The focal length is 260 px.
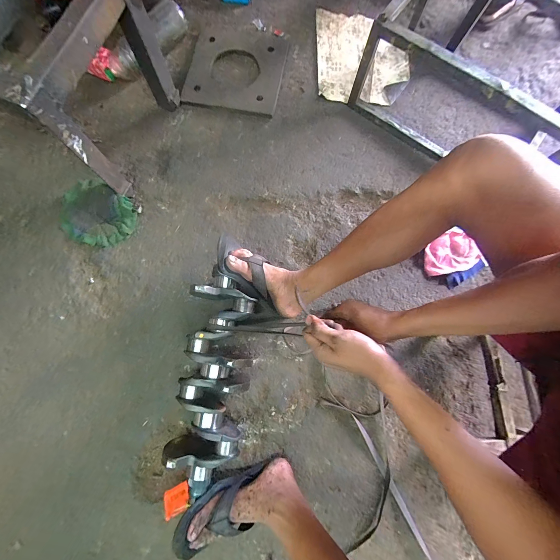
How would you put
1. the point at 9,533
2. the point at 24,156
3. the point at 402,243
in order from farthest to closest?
the point at 24,156 → the point at 9,533 → the point at 402,243

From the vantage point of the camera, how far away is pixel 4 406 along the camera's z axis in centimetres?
63.4

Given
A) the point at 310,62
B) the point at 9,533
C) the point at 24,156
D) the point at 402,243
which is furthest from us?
the point at 310,62

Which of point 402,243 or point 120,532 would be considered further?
point 120,532

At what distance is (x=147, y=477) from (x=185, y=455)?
0.195 meters

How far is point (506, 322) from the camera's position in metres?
0.319

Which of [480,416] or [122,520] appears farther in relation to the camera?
[480,416]

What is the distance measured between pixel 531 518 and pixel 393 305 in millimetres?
513

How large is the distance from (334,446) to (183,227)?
0.707 metres

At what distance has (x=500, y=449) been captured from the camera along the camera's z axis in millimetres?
554

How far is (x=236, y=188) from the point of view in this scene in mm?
778

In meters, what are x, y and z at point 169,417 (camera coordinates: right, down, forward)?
(-0.281, 0.350, 0.637)

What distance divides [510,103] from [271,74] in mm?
687

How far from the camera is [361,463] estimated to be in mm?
616

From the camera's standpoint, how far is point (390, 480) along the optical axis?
0.604m

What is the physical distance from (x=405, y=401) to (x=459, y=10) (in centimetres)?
140.2

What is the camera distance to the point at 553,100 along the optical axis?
90.7cm

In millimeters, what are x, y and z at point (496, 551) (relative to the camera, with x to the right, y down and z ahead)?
(193, 242, 224)

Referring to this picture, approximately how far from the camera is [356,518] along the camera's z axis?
23.05 inches

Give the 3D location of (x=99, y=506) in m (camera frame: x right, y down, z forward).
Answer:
(-0.420, 0.526, 0.574)

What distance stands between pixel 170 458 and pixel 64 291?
53.5 centimetres

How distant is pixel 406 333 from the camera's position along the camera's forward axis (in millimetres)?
379

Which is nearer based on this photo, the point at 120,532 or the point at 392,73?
the point at 120,532
